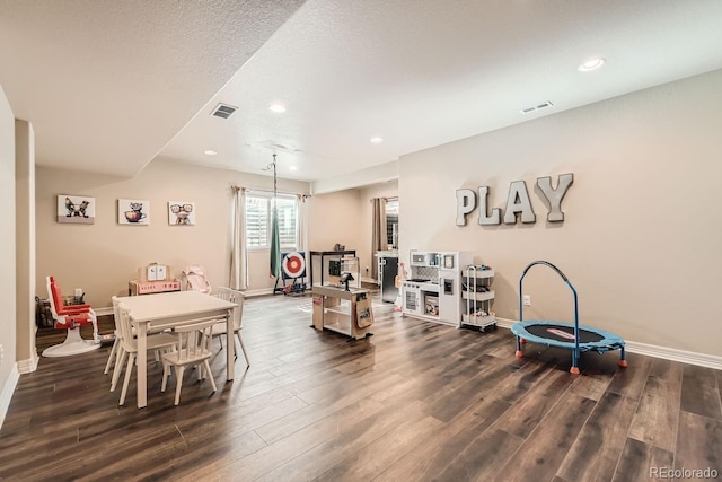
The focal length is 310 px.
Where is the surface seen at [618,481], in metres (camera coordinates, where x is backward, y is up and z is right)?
(-1.61, -1.24, 1.33)

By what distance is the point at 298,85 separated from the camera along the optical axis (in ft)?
9.99

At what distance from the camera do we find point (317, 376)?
9.53 ft

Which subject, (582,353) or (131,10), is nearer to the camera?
(131,10)

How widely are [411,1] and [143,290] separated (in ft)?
18.2

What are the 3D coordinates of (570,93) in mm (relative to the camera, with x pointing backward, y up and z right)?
(-3336, 1575, 2230)

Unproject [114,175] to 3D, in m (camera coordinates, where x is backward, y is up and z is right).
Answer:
(-5.43, 1.14, -4.28)

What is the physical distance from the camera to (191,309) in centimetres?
264

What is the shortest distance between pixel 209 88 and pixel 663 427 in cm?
393

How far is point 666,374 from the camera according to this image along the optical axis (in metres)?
2.87

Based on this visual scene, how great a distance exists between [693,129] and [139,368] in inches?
214

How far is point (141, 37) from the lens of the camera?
175cm

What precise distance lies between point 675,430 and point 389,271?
4622 mm

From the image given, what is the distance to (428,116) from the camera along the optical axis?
3.90 m

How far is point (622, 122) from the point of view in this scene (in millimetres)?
3459

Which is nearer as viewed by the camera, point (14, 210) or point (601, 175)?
point (14, 210)

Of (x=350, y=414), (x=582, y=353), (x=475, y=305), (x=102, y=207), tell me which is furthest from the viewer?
(x=102, y=207)

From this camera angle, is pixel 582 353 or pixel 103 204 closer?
pixel 582 353

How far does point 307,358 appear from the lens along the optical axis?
3.36 m

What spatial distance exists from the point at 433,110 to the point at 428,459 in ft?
11.2

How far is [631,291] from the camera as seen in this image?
3.44m

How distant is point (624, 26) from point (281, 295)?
684 cm

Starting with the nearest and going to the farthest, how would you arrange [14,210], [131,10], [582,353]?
[131,10] < [14,210] < [582,353]
